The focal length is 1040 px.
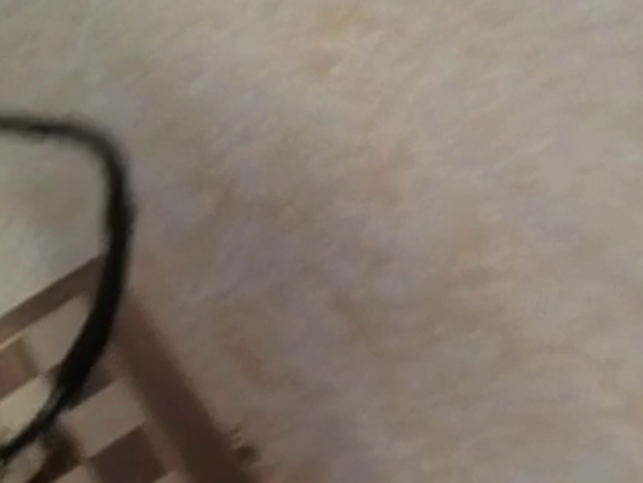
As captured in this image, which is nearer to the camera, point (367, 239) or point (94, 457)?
point (94, 457)

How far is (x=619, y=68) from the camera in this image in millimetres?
544

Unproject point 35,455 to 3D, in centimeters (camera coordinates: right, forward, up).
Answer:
(-12.4, 43.6, -9.1)

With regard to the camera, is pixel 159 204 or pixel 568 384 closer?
pixel 568 384

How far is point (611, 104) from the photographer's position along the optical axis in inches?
20.69

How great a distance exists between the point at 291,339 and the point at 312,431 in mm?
55

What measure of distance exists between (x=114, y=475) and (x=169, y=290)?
126 mm

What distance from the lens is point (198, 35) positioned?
69.1 centimetres

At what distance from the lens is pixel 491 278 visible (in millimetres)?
470

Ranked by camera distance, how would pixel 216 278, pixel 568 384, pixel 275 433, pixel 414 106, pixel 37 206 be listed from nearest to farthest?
pixel 568 384, pixel 275 433, pixel 216 278, pixel 414 106, pixel 37 206

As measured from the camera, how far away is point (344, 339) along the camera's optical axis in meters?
0.47

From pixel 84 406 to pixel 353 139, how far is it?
0.21 metres

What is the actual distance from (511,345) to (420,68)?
0.698 ft

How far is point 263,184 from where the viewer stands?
56.4 cm

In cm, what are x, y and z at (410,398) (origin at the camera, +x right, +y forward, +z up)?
(3.7, 43.7, -6.7)

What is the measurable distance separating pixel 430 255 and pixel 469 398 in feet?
0.28

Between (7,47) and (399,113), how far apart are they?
0.35 m

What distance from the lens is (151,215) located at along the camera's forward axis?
571 millimetres

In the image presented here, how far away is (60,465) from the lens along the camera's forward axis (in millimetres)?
437

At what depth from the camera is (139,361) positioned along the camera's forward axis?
46.5cm

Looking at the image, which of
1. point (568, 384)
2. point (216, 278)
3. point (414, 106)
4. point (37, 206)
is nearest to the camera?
point (568, 384)

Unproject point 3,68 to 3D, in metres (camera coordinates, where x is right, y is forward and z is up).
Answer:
(-0.233, 0.744, 0.126)

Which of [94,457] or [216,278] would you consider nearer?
[94,457]
